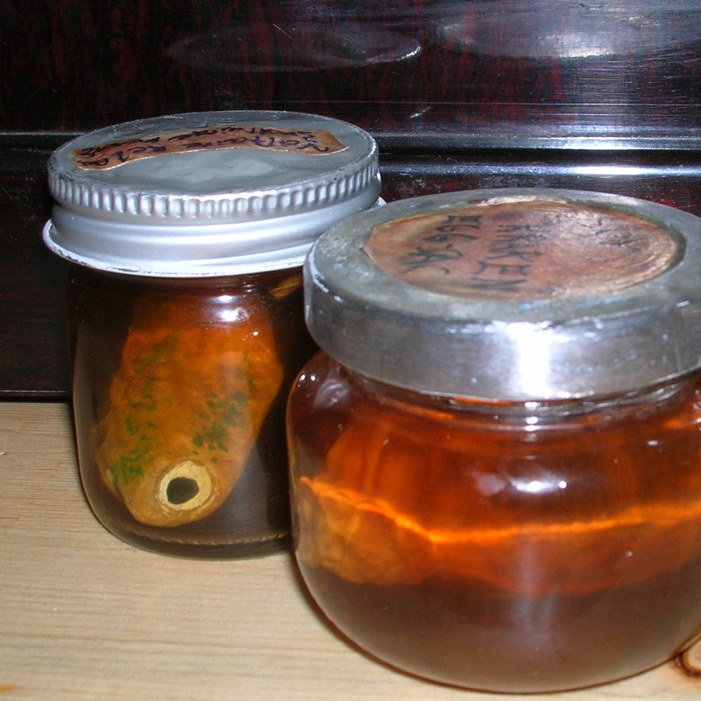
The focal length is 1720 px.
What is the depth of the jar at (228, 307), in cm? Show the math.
Edge pixels: (211, 110), (211, 557)
Physical span ≈ 6.6 cm
Span in the image = 557 − 110 = 447 px
Distance = focal length × physical span ÷ span in the image = 1720 × 6.6 ÷ 447 = 25.4 cm
